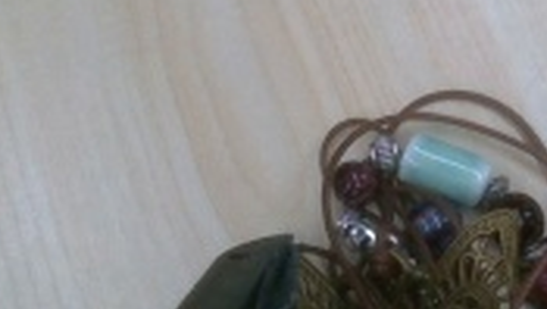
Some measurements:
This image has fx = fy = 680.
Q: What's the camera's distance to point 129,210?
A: 136 millimetres
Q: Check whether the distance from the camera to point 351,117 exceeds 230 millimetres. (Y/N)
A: N
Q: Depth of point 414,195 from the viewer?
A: 114 millimetres
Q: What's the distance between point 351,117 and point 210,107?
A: 27 millimetres
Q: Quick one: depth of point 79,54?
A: 148 millimetres
